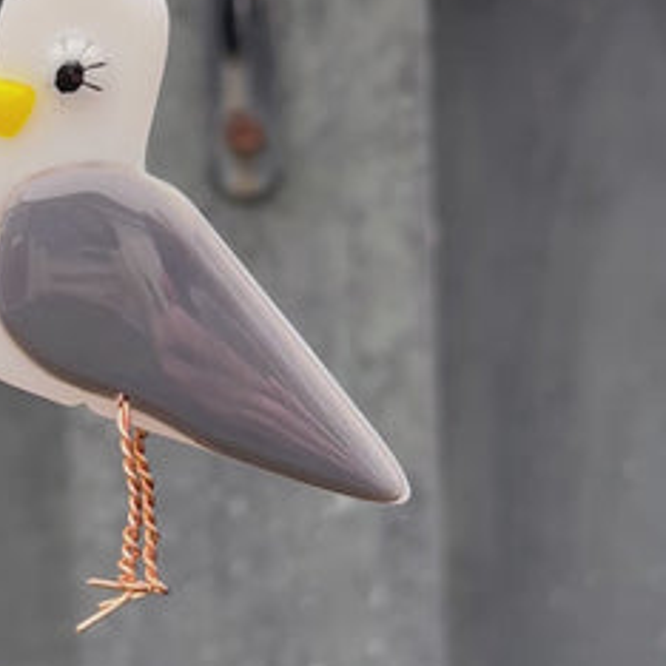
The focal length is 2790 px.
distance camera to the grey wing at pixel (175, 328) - 15.8 inches
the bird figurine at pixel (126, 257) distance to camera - 15.8 inches
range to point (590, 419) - 23.1 inches
